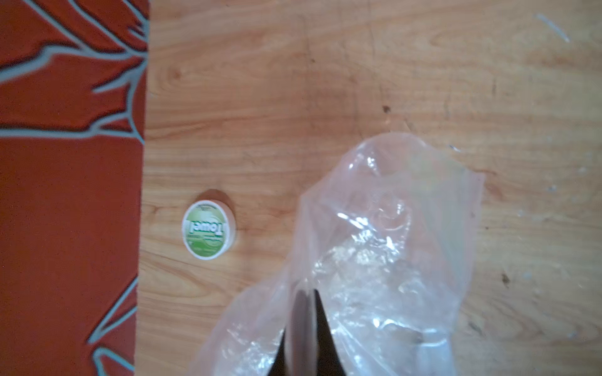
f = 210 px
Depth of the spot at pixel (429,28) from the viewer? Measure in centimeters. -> Depth: 14.6 centimeters.
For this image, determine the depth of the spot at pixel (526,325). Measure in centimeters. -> Around 12.9 centimeters.
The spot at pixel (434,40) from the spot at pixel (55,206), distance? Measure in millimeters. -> Looks like 313 millimeters.
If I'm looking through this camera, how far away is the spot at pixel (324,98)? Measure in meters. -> I'd estimate 0.162 meters.
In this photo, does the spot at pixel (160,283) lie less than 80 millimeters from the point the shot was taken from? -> no
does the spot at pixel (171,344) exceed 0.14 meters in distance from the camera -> yes
